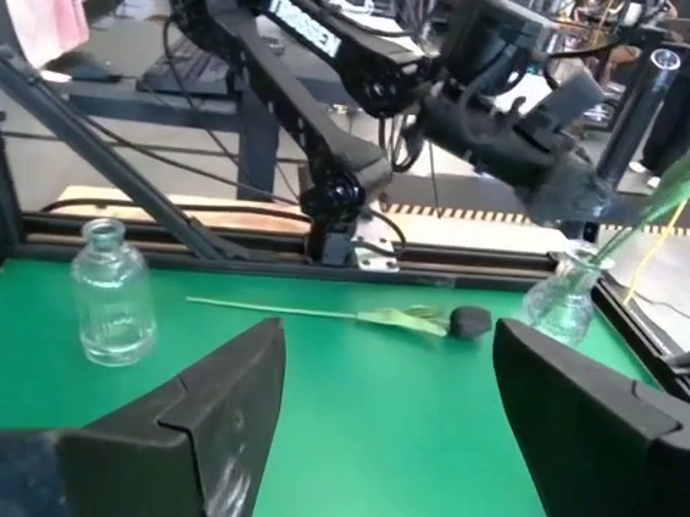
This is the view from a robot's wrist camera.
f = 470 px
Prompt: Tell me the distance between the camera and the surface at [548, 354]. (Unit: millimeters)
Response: 83 millimetres

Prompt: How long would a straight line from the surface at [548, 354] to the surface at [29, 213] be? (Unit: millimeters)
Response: 628 millimetres

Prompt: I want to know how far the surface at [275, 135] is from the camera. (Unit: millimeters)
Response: 888 millimetres

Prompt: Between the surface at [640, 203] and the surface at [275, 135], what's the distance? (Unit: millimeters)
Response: 657 millimetres

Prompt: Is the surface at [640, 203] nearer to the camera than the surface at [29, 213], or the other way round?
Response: the surface at [640, 203]

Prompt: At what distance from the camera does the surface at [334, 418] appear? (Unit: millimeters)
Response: 407 millimetres

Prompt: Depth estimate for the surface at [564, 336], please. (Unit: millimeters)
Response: 474 millimetres

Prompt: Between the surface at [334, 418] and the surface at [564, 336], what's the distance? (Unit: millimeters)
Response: 252 millimetres

